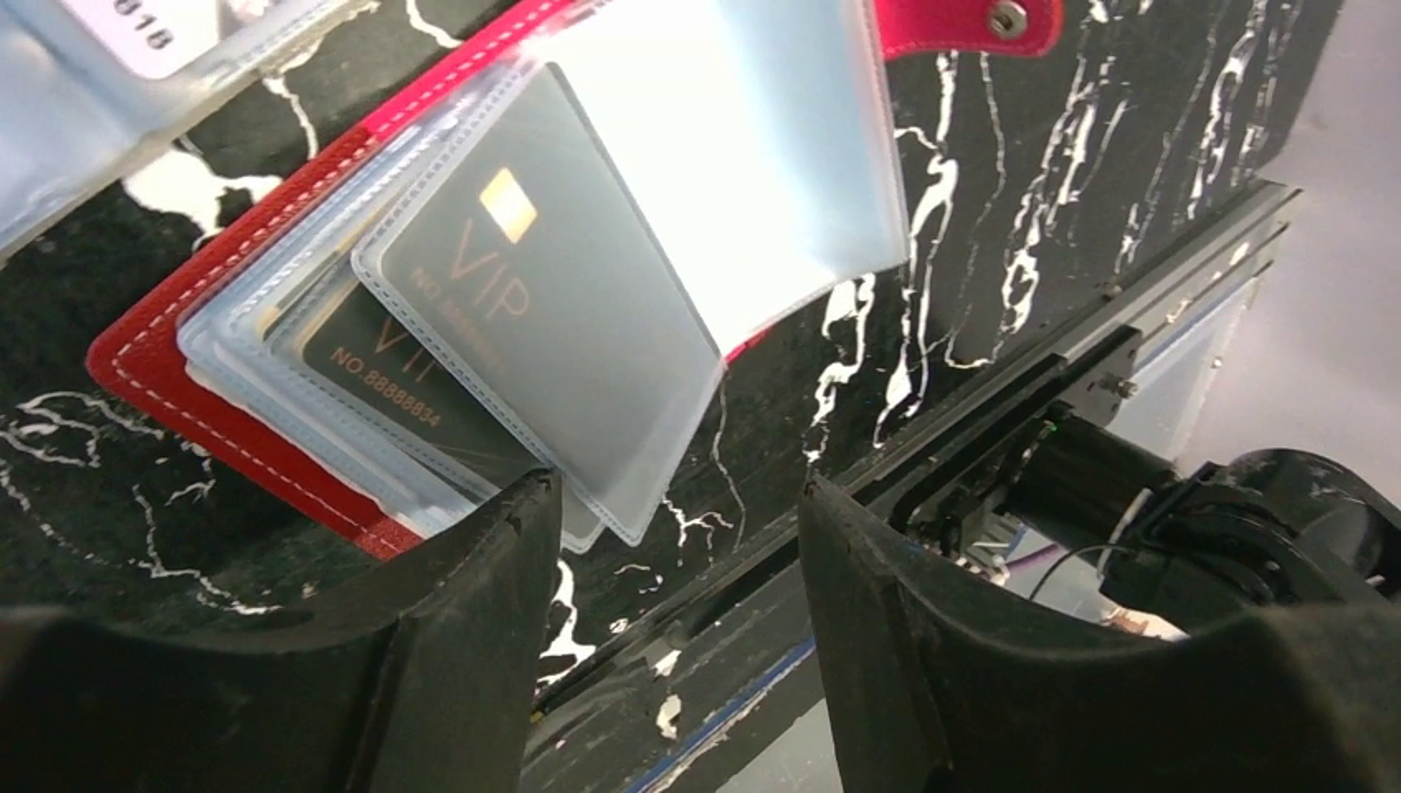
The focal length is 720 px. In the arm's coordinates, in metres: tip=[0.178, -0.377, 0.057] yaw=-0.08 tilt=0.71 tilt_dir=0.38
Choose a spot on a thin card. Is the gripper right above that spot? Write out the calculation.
Thin card: at (162, 45)
Where the gripper would land: (625, 445)
Gap right in the picture ≈ -0.060 m
Gap up in the picture ≈ 0.085 m
Picture right, in the arm's axes = (cos(yaw), sin(yaw)) = (cos(-0.08), sin(-0.08)) = (0.997, -0.080)
Picture up, in the arm's axes = (-sin(yaw), cos(yaw)) = (0.080, 0.997)
Move = gap right × picture right + gap up × picture up = -0.060 × (0.997, -0.080) + 0.085 × (0.080, 0.997) = (-0.053, 0.090) m
New position = tip + move = (0.178, -0.377) + (-0.053, 0.090) = (0.125, -0.287) m
Length of the move = √((-0.053)² + 0.090²) = 0.104 m
Lined up (within 0.02 m)? 0.104 ≥ 0.02, so no
